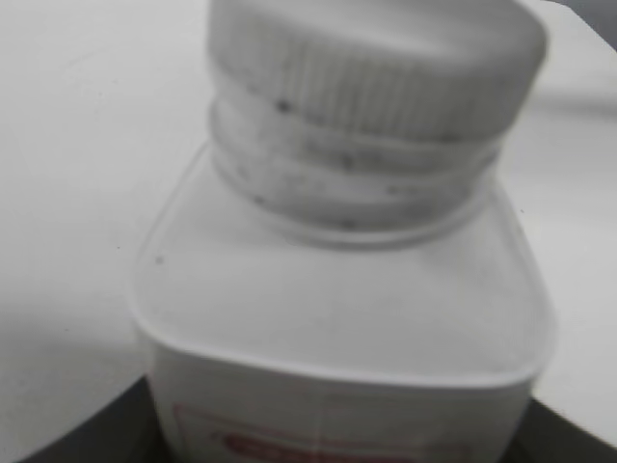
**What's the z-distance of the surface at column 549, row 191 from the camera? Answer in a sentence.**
The surface at column 549, row 191 lies at roughly 23.4 centimeters from the camera.

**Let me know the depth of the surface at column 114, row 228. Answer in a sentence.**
The range from the camera to the surface at column 114, row 228 is 17.5 centimeters.

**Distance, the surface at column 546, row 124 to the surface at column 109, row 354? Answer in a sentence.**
The actual distance between the surface at column 546, row 124 and the surface at column 109, row 354 is close to 26.5 centimeters.

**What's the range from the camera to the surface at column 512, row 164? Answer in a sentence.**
From where the picture was taken, the surface at column 512, row 164 is about 24.7 centimeters away.

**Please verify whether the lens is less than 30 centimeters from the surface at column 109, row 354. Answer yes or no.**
yes

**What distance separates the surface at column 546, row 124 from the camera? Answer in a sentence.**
The camera sees the surface at column 546, row 124 at a depth of 28.5 centimeters.

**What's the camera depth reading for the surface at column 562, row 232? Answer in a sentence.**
From where the picture was taken, the surface at column 562, row 232 is about 21.1 centimeters away.

